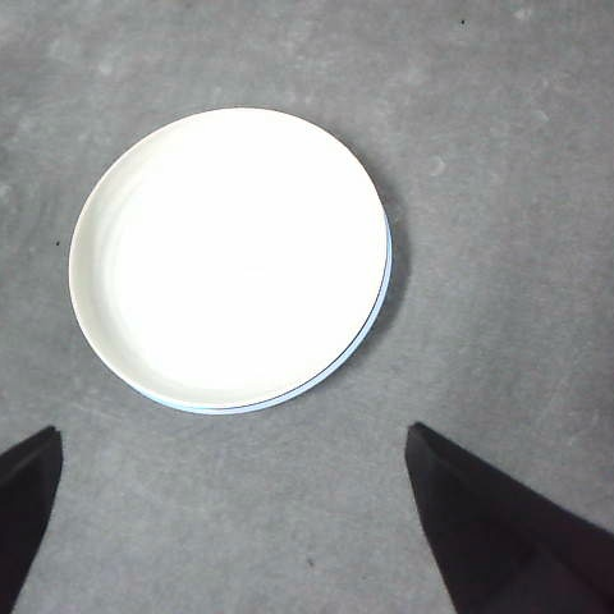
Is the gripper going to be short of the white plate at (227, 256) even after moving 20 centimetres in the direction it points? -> yes
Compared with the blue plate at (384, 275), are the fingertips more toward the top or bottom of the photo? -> bottom
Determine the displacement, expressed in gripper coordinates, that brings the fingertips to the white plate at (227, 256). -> left: 5 millimetres / down: 38 millimetres / forward: 271 millimetres
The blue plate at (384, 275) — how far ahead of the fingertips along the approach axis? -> about 215 millimetres
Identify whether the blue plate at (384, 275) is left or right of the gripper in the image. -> right
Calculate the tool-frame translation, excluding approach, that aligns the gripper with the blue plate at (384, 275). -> right: 87 millimetres / down: 33 millimetres
